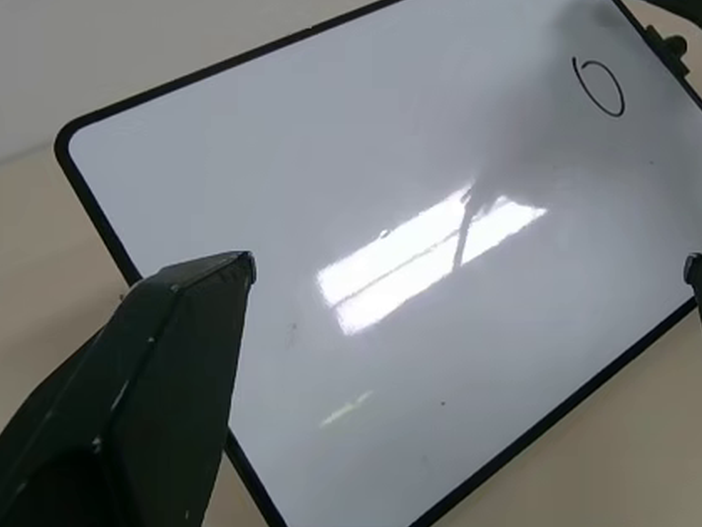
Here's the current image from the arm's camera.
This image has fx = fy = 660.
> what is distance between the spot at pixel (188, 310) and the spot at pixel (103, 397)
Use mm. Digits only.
16
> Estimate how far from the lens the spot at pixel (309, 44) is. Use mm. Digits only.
320
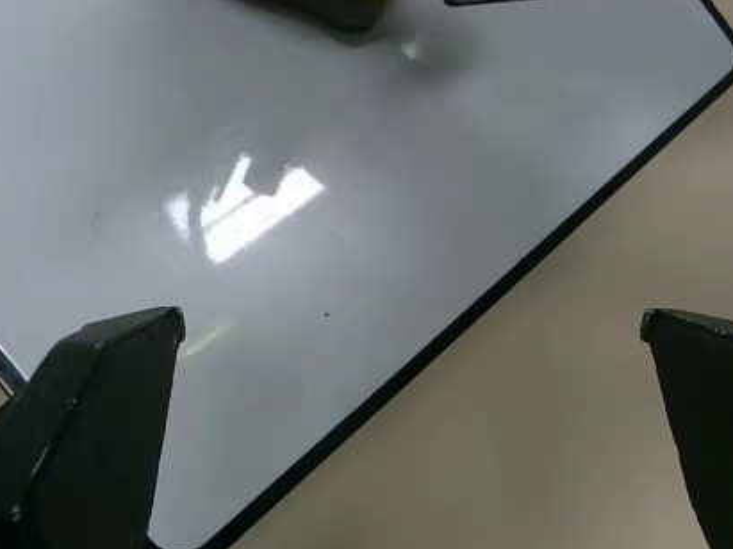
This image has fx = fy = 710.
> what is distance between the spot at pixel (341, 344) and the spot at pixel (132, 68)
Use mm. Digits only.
95
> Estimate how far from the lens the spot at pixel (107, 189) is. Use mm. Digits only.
181
